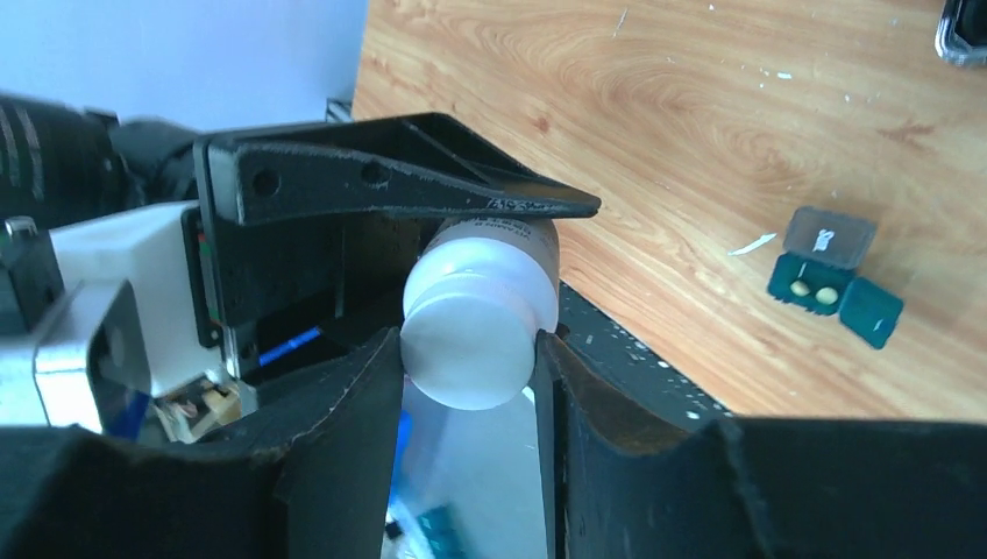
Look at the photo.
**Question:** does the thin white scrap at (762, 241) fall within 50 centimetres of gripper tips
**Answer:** Yes

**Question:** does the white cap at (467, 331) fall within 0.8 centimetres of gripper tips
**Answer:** No

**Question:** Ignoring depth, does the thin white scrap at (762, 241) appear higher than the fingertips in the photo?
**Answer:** Yes

